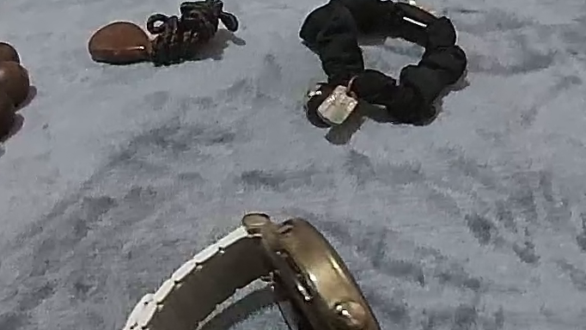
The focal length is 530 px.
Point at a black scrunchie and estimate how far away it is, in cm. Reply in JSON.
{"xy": [332, 28], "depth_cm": 19.3}
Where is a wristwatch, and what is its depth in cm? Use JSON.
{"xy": [326, 311], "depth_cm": 10.3}
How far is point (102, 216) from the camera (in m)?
0.147
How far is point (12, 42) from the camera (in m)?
0.213
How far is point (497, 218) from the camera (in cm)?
16.1
